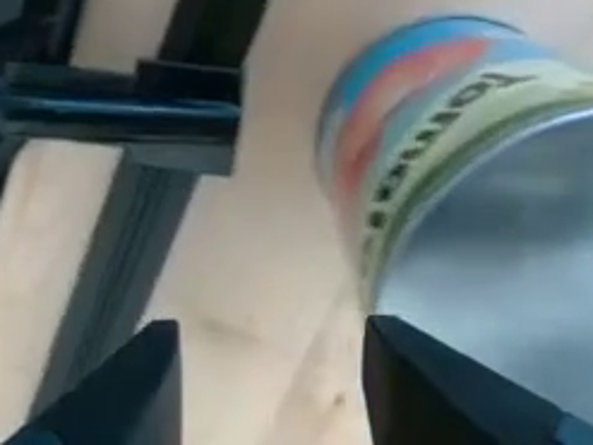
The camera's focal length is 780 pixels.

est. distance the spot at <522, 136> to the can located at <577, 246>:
20 millimetres
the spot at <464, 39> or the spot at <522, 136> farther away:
The spot at <464, 39>
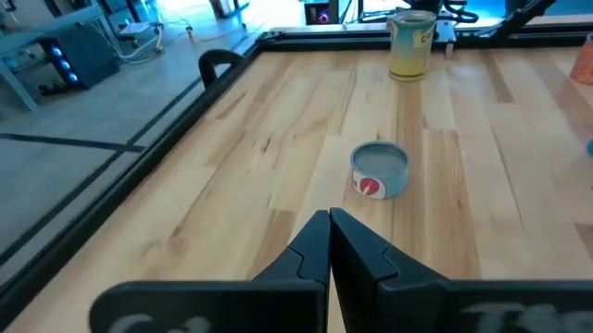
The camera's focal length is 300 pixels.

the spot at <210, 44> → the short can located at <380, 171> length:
3487 millimetres
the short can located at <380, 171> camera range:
334 millimetres
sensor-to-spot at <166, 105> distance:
2416 millimetres
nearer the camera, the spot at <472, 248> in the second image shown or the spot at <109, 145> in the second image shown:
The spot at <472, 248> in the second image shown
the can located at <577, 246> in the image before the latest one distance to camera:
115 millimetres
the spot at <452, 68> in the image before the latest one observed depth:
149 millimetres
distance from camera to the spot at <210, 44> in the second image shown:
3340 millimetres
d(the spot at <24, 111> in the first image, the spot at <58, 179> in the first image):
48 millimetres
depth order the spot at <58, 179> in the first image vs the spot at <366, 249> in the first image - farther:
The spot at <58, 179> in the first image
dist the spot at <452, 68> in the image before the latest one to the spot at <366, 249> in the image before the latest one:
46 millimetres
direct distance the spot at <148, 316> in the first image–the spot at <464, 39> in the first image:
115 millimetres
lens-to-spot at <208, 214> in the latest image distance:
348 millimetres
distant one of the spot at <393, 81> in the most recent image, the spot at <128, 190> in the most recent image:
The spot at <393, 81> in the most recent image
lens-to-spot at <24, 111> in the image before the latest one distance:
161 millimetres
